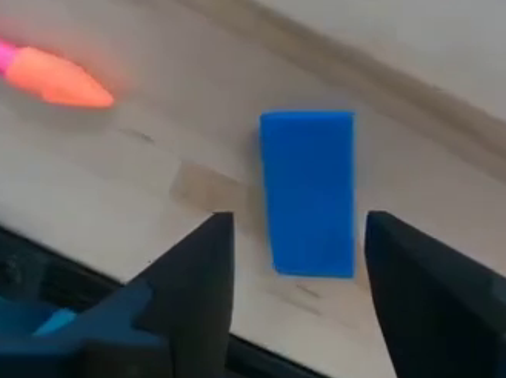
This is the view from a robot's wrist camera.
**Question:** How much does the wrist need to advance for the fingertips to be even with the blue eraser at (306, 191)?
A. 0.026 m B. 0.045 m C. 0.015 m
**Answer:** C.

